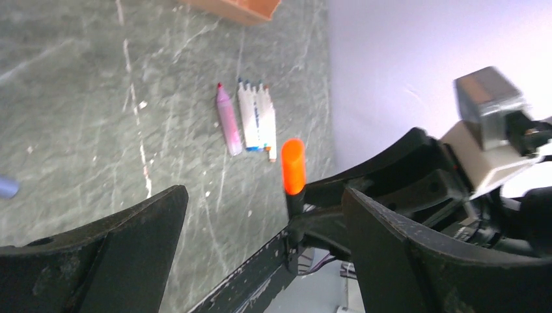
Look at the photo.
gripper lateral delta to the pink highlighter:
left 0.065 meters
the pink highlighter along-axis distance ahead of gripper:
0.215 meters
